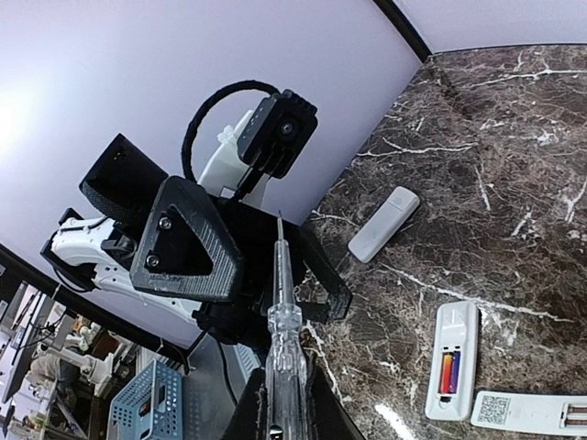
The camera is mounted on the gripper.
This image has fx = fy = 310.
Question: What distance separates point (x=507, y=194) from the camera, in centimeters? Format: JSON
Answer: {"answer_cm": 34.1}

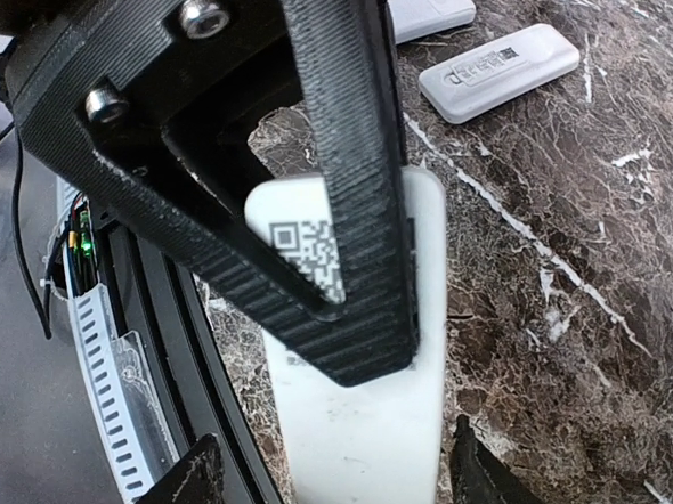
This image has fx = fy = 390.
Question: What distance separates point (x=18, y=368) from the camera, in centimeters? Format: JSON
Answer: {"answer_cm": 27.8}

